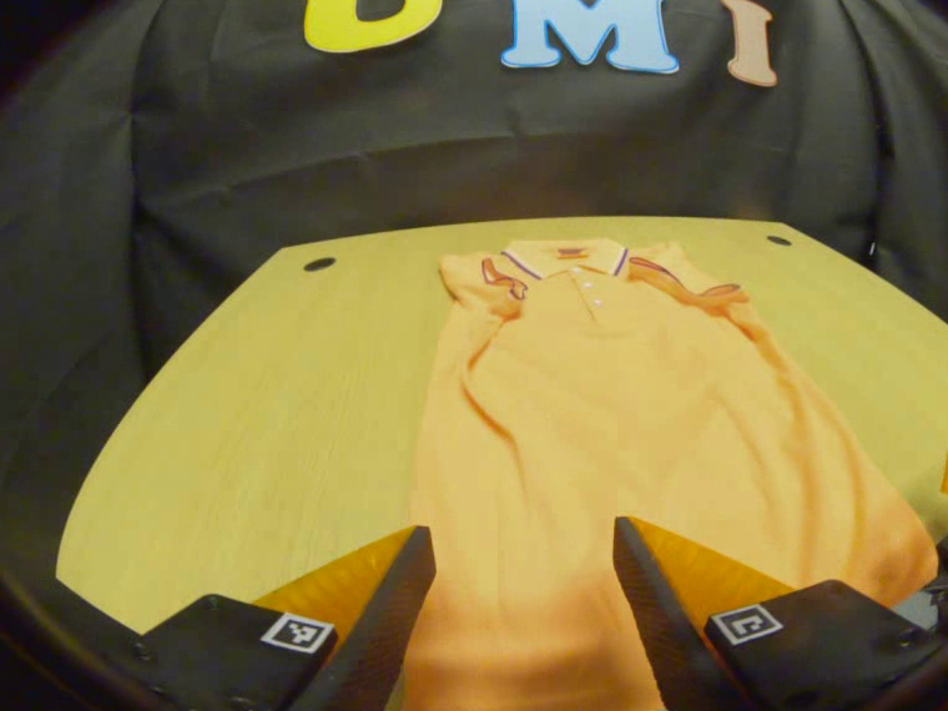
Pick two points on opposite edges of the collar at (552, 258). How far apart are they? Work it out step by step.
Real span ≈ 17.0 cm
Opposite edges: (509, 260), (626, 256)
Apparent span = √((626 - 509)² + (260 - 256)²) = 117 px
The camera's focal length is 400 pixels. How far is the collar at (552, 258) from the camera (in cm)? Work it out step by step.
Distance from the camera = focal length × real span / apparent span = 400 × 17.0 / 117 = 58.1 cm
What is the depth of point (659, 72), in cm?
59.3
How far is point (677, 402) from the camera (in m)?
0.29
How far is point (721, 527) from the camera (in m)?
0.19
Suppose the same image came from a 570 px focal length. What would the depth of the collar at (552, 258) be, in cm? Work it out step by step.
Distance from the camera = focal length × real span / apparent span = 570 × 17.0 / 117 = 82.8 cm
